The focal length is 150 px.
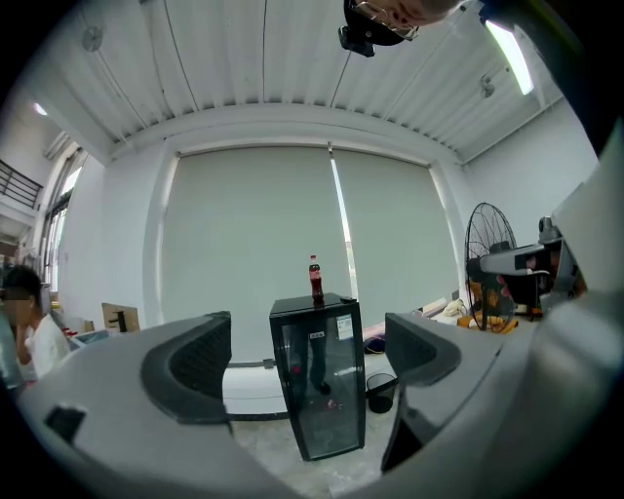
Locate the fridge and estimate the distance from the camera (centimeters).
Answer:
[321, 375], 50.9 centimeters

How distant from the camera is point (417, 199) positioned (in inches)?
63.57

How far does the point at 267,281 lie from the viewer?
1.11 m

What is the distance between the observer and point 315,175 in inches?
53.76

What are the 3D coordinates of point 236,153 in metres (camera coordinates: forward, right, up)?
(1.249, -0.778, 0.949)

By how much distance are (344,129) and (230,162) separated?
1.26 meters

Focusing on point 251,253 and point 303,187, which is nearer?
point 251,253

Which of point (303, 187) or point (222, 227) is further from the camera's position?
point (303, 187)

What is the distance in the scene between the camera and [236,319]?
39.55 inches

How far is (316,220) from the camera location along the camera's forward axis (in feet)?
4.19

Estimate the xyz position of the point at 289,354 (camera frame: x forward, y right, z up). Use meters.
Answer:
(0.515, -0.097, -0.441)

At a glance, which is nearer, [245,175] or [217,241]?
[217,241]

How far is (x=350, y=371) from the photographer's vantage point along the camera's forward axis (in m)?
0.52

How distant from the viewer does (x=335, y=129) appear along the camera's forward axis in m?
1.33

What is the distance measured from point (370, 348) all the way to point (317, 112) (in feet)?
7.63

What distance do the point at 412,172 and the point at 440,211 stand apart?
686 mm

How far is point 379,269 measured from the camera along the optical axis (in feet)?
4.32

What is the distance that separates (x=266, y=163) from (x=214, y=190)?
554 millimetres
